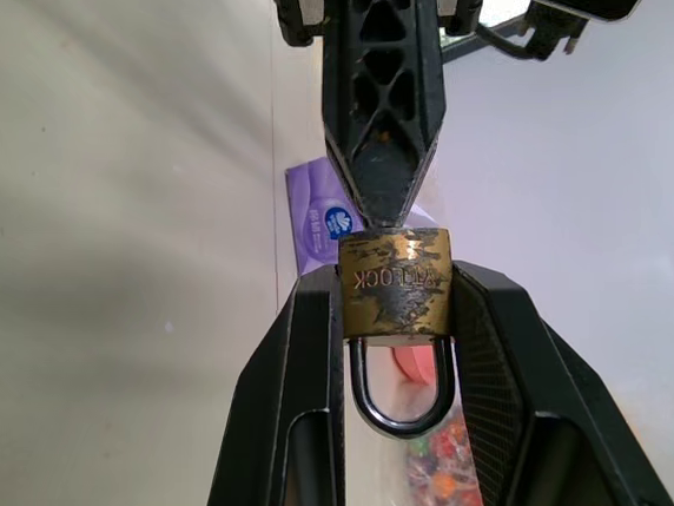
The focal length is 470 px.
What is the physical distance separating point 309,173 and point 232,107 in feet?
0.264

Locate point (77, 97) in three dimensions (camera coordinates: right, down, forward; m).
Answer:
(-0.126, -0.076, 0.221)

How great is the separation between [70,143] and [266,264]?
165mm

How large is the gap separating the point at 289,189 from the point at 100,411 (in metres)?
0.260

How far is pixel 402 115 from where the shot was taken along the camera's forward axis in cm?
10.2

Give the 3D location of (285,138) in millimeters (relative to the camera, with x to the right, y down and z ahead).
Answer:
(-48, -106, 433)

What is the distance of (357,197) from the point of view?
0.103 meters

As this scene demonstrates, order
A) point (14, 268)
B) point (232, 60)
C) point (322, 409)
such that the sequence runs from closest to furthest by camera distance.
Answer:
point (322, 409) → point (14, 268) → point (232, 60)

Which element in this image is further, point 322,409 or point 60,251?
point 60,251

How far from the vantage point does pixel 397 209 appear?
0.103 metres

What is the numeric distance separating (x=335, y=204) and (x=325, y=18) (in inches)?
9.20

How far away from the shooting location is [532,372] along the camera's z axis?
0.064 meters

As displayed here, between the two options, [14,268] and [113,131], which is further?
[113,131]

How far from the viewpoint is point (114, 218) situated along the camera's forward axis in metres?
0.222

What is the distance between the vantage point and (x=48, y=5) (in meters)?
0.220

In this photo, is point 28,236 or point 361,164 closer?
point 361,164

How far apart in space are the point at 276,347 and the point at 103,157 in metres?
0.198

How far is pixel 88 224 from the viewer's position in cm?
20.7

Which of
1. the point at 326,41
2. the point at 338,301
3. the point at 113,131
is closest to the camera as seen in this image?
the point at 338,301

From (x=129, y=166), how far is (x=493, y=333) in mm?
222

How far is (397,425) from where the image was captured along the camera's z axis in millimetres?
96

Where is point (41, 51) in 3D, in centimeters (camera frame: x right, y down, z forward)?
(-13.6, -9.3, 20.9)

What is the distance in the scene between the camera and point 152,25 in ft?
0.961
